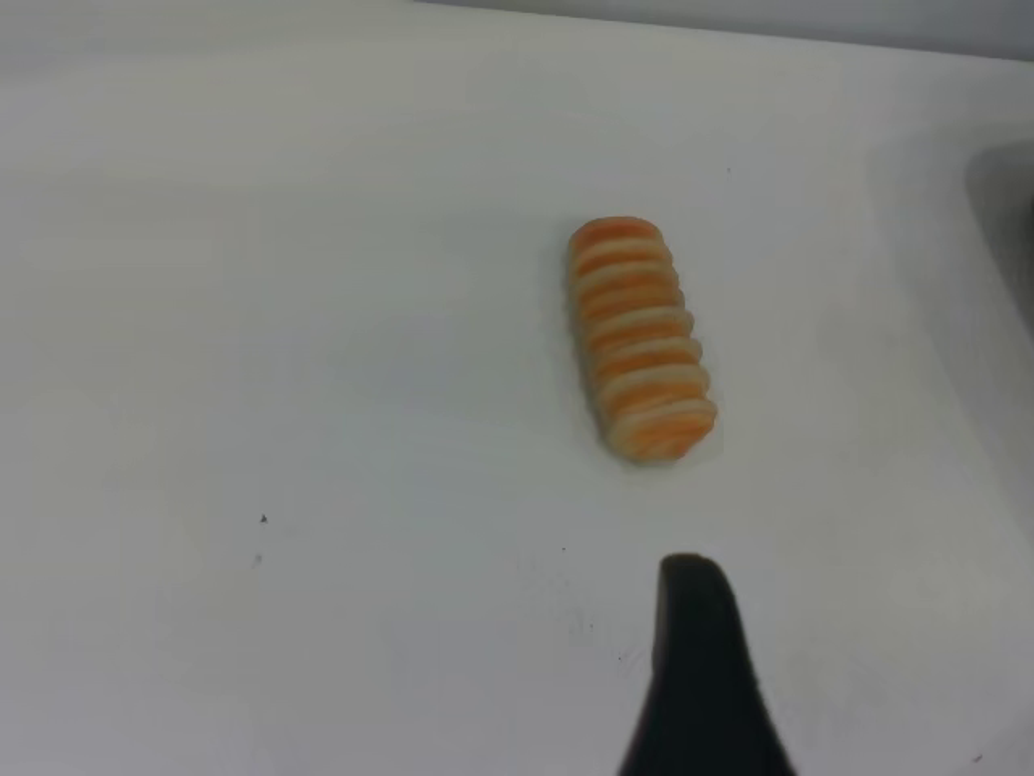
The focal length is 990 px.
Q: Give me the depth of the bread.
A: 51.3 cm
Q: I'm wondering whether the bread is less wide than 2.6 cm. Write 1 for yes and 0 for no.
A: 0
